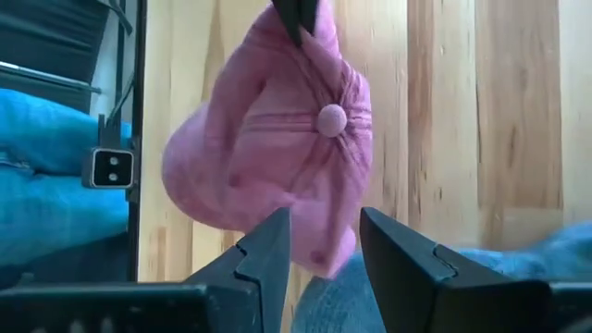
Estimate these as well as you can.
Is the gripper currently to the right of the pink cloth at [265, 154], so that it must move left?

yes

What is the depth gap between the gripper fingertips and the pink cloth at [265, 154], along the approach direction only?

7.4 cm

